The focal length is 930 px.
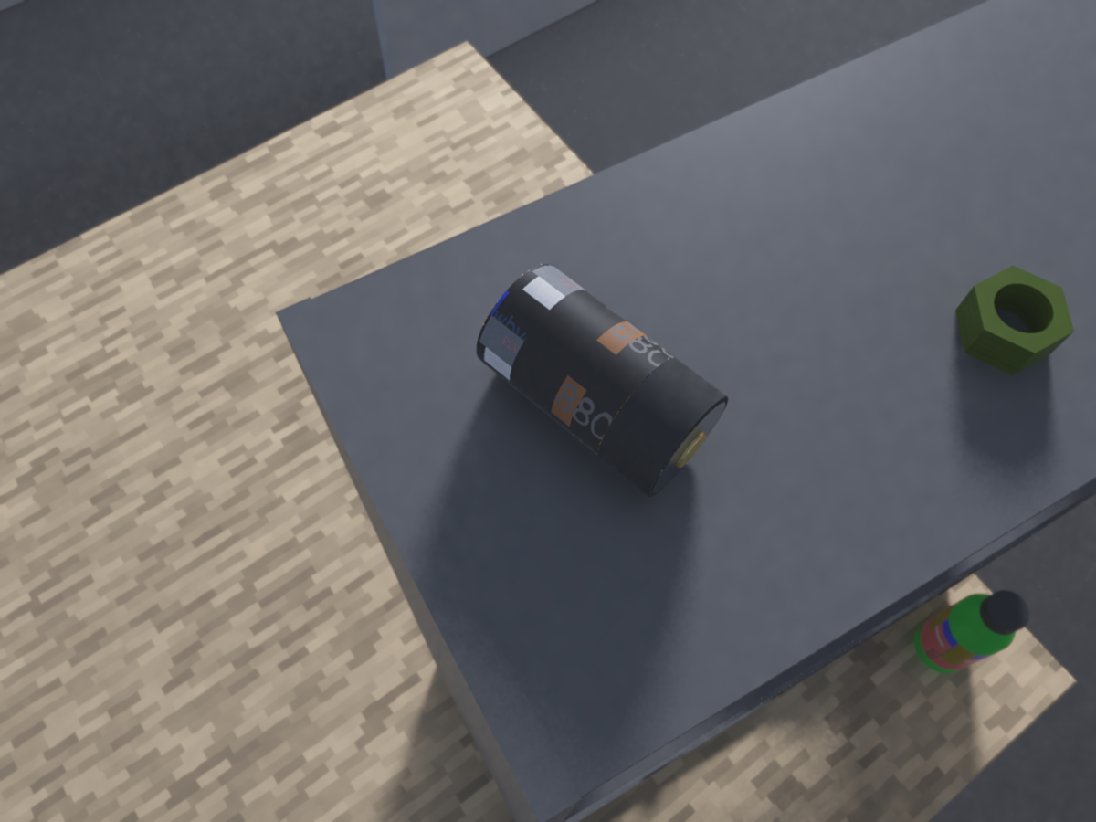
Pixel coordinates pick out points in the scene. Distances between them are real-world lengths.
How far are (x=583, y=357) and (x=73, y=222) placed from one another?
194.2cm

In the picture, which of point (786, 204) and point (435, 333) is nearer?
point (435, 333)

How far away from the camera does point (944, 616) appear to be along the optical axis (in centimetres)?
72.6

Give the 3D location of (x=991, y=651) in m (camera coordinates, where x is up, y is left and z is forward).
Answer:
(-0.180, -0.331, 0.692)

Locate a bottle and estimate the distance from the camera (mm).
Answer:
(970, 630), 691 mm

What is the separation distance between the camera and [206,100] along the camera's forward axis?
202.7cm

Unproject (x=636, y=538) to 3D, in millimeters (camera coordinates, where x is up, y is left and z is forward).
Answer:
(-34, -23, 247)

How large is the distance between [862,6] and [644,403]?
230.4 centimetres

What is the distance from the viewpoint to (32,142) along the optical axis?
1.965 metres

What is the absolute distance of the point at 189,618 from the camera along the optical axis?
776 mm

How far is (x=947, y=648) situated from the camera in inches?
28.56

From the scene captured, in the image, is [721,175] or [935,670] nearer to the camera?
[721,175]

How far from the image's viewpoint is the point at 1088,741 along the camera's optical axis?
147.3cm

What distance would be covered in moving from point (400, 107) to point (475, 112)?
0.274 feet

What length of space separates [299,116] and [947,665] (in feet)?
5.737

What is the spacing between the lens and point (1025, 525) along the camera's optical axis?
0.439 m

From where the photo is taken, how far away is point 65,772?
2.367ft

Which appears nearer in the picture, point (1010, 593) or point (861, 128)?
point (861, 128)

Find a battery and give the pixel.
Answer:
(599,377)
